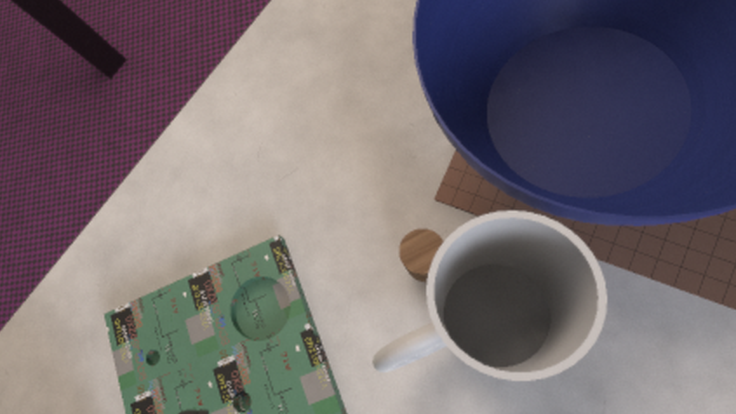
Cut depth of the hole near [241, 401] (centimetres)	0.9
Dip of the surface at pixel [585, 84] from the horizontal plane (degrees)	0
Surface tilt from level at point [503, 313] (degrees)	0
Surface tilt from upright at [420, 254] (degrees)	90
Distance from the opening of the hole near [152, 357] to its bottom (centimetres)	0.7
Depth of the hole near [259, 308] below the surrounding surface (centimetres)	0.8
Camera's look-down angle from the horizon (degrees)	71
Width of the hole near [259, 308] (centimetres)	4.2
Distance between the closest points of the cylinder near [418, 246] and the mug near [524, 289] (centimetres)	0.6
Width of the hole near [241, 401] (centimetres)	1.3
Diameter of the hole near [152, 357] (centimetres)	1.1
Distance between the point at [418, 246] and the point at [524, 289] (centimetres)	7.0
